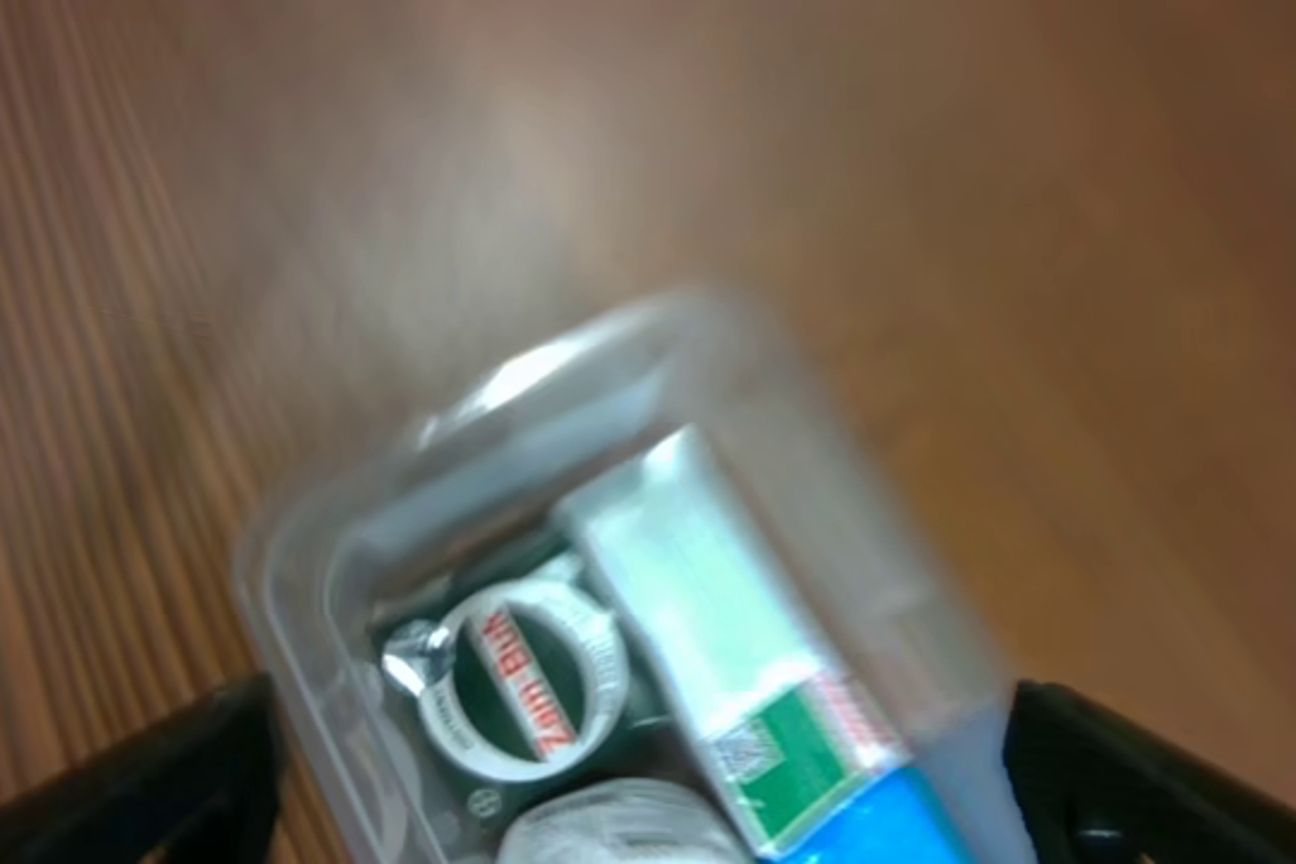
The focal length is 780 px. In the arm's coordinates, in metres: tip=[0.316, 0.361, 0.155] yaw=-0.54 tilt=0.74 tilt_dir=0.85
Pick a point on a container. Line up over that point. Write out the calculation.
Container: at (327, 565)
Going straight down, the gripper lands at: (583, 686)
Gap right in the picture ~ -0.085 m
Gap up in the picture ~ 0.038 m
Picture right, in the arm's axes = (cos(yaw), sin(yaw)) = (cos(-0.54), sin(-0.54)) = (0.858, -0.514)
Picture up, in the arm's axes = (-sin(yaw), cos(yaw)) = (0.514, 0.858)
Move = gap right * picture right + gap up * picture up = -0.085 * (0.858, -0.514) + 0.038 * (0.514, 0.858) = (-0.053, 0.076) m
New position = tip + move = (0.316, 0.361) + (-0.053, 0.076) = (0.263, 0.437) m
Length of the move = sqrt((-0.053)**2 + 0.076**2) = 0.093 m
Lined up already (within 0.02 m)? 0.093 >= 0.02, so no
